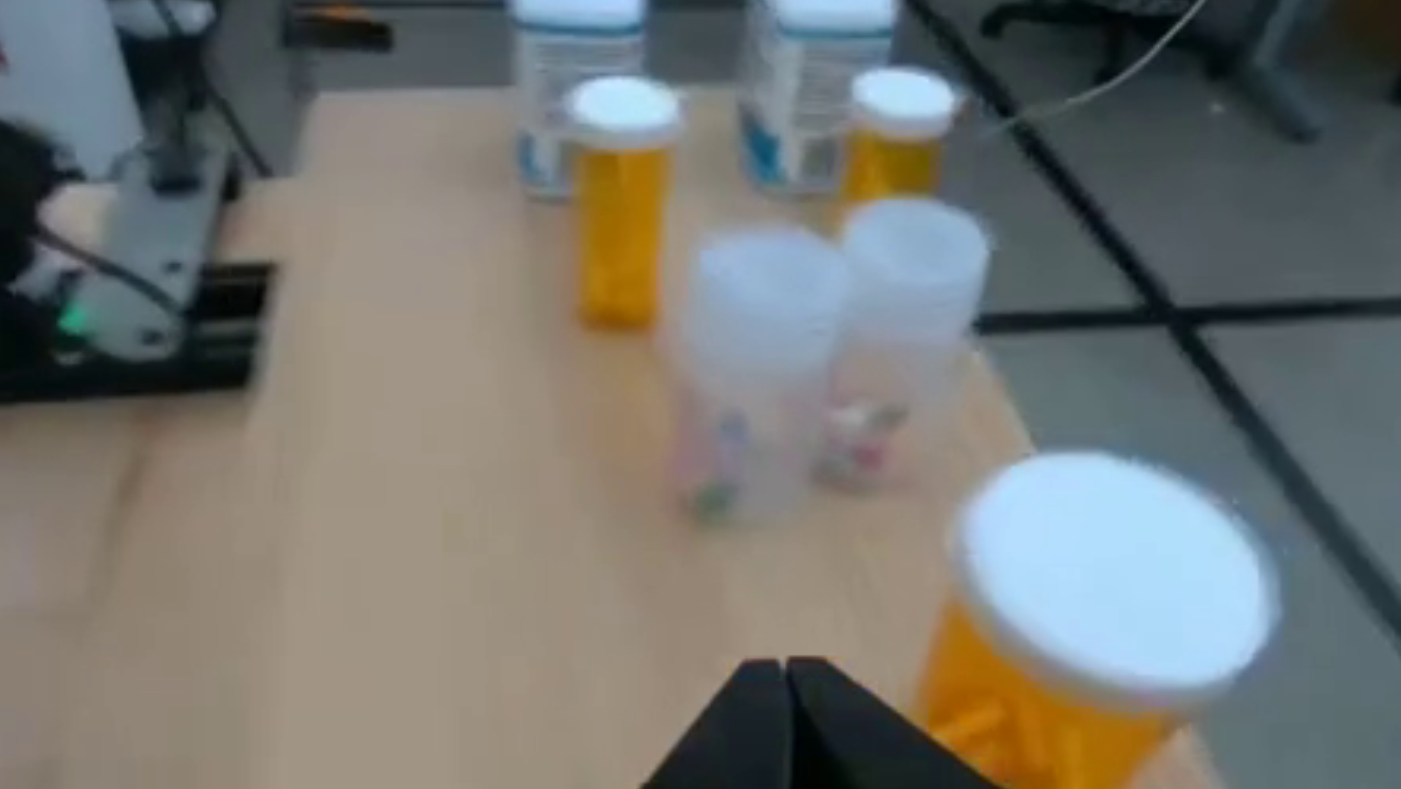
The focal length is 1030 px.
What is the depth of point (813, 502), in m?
0.244
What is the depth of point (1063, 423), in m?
1.754
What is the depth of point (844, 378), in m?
0.223
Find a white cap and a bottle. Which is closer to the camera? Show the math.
White cap: at (1114, 575), depth ≈ 14.7 cm
Bottle: at (600, 36), depth ≈ 28.4 cm
Compare the depths: 14.7 < 28.4
Closer: white cap
